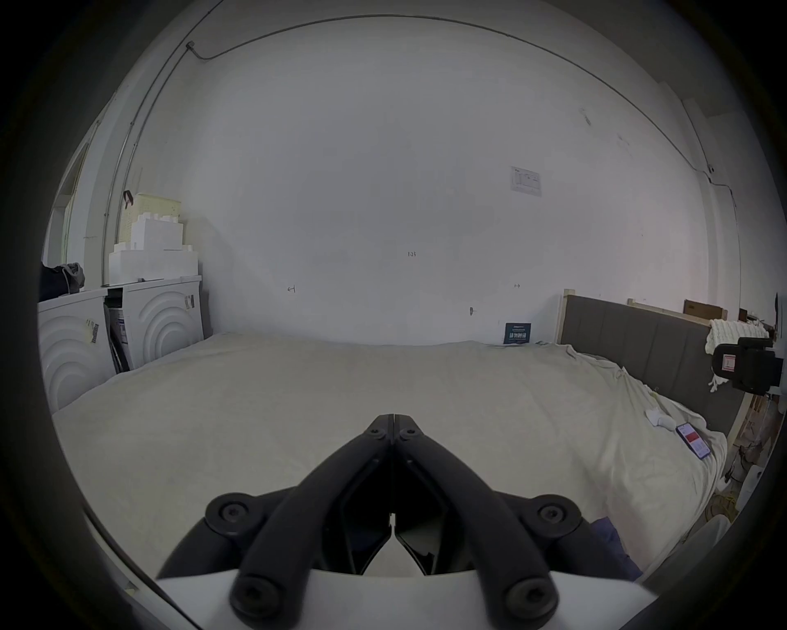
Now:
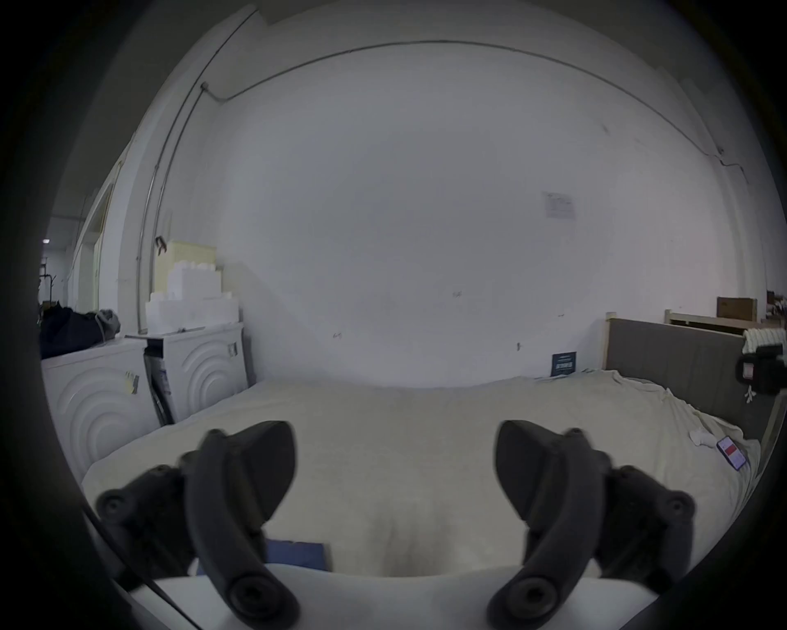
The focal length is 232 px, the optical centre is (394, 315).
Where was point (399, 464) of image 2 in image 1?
[334, 407]
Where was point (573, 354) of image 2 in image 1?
[528, 326]
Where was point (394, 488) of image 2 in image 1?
[324, 429]
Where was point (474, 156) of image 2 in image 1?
[445, 123]
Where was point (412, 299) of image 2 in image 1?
[367, 255]
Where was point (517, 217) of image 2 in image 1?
[481, 185]
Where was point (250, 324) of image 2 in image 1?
[209, 278]
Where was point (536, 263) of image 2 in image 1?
[495, 232]
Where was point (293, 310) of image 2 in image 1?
[250, 263]
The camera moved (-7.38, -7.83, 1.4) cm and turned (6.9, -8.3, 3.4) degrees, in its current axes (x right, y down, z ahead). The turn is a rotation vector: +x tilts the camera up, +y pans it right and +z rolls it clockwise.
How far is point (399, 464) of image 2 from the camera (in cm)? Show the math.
Same point in image 1: (334, 407)
Lens distortion: too large to triangulate
Depth by eye ≈ 53.9 cm
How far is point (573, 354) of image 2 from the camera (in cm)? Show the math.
Same point in image 1: (528, 326)
Lens distortion: too large to triangulate
Depth by eye ≈ 108.0 cm
